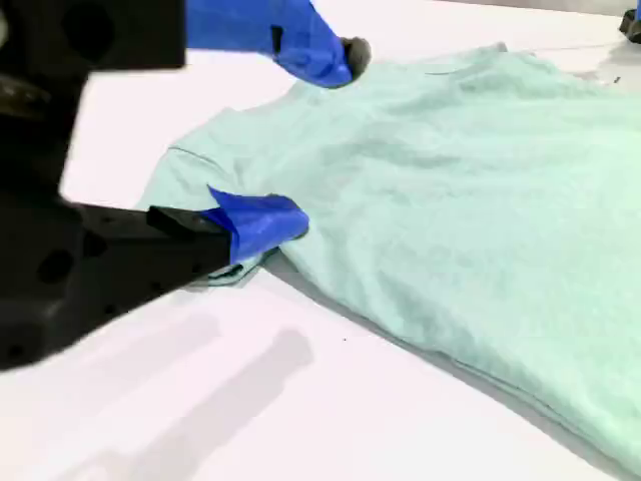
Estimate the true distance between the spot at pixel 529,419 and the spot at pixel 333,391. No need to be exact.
2in
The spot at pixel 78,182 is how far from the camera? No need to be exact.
9in
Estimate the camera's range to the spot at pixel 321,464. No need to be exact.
5in
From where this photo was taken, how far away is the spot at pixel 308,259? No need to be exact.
7in
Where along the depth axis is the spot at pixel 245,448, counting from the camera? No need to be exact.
5in
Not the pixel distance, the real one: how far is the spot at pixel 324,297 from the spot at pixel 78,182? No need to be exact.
6in
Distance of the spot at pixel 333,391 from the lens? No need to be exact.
5in
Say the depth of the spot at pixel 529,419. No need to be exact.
5in
